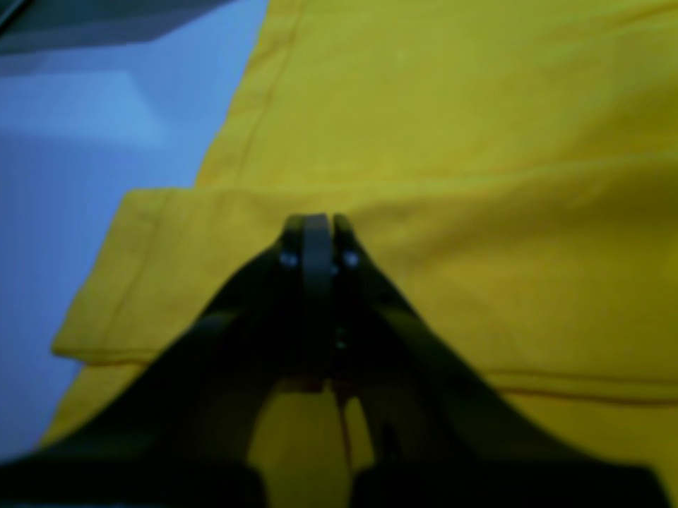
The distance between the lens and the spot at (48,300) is 6.5 inches.
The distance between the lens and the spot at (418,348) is 2.8 inches.
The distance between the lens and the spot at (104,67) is 10.3 inches.
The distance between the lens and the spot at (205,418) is 2.5 inches.
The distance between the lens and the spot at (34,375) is 5.7 inches.
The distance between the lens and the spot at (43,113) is 10.2 inches.
